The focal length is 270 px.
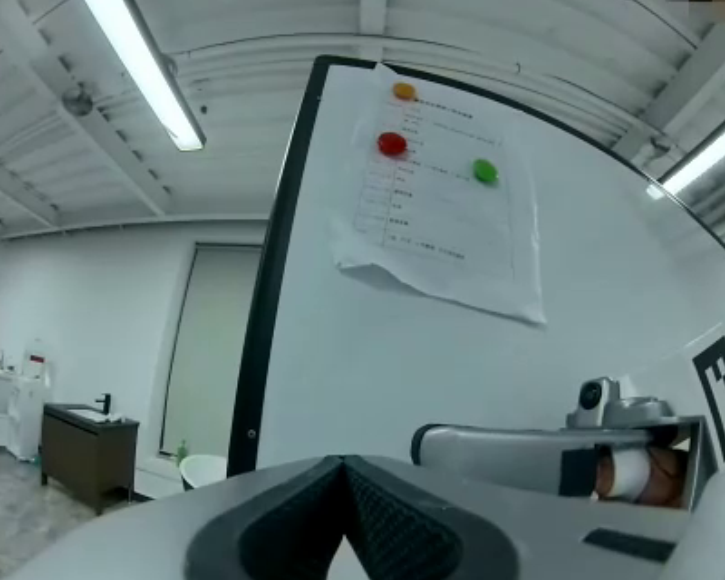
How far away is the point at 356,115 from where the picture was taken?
11.37 inches

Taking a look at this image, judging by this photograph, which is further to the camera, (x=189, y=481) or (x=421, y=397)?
(x=189, y=481)

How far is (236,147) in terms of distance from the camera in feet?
6.194

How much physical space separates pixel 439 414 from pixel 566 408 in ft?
0.438

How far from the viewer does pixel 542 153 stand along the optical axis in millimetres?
330

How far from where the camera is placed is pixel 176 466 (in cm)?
175.3

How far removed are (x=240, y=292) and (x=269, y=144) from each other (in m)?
1.319

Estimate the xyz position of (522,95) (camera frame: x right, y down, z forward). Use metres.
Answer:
(0.956, -1.174, 1.370)

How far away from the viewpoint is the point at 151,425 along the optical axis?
1.847 metres

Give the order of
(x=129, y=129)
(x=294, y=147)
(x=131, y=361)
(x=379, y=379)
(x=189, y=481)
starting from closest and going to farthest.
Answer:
1. (x=379, y=379)
2. (x=294, y=147)
3. (x=189, y=481)
4. (x=129, y=129)
5. (x=131, y=361)

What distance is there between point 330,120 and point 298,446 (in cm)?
31.7

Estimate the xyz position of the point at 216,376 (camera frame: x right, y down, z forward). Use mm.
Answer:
(-1282, 741, 2125)

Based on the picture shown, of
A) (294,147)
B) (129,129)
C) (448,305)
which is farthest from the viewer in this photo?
(129,129)

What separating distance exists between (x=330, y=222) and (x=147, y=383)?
107.82 inches

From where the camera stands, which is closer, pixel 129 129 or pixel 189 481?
pixel 189 481

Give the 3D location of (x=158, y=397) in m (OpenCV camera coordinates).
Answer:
(-1.825, 0.932, 1.946)

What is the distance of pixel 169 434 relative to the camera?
6.173 feet

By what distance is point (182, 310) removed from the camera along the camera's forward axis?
2.288m

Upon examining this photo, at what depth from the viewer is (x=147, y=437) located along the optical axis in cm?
179.9

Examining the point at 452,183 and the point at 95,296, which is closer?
the point at 452,183

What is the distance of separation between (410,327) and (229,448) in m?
0.163

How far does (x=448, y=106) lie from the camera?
0.327 metres

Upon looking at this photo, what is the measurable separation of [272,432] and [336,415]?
0.154 ft
